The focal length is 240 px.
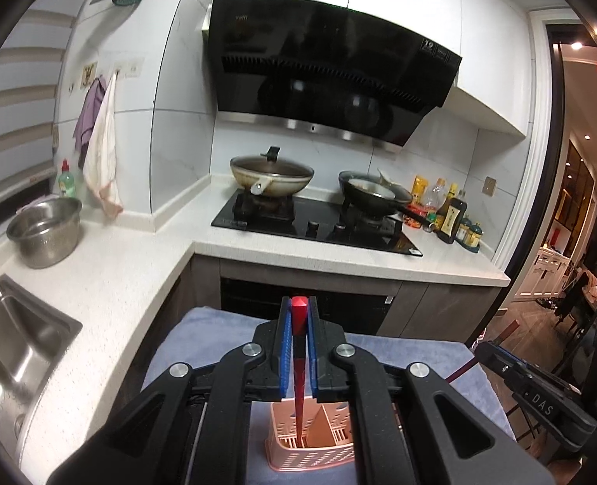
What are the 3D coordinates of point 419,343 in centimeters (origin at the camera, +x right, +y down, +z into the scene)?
(29.1, 24.4, 48.8)

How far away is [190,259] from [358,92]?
885mm

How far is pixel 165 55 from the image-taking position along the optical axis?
1.347 ft

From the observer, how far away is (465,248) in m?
1.01

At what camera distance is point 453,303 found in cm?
82.7

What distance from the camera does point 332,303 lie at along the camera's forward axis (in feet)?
2.57

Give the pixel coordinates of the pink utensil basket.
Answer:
[310,447]

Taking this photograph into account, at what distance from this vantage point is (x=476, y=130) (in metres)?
1.03

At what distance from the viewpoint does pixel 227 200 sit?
3.156 feet

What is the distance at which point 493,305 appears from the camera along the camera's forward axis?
876 millimetres

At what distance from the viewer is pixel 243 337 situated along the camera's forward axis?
0.45 metres

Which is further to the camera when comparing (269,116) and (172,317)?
(269,116)

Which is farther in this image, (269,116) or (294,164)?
(269,116)

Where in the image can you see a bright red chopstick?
(298, 362)

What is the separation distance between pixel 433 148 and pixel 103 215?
1533 mm

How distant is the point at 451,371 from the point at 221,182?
1216 mm

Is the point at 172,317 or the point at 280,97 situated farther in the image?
the point at 280,97

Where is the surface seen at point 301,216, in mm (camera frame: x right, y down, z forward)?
(13, -101, 929)

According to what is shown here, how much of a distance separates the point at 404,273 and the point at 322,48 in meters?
0.81
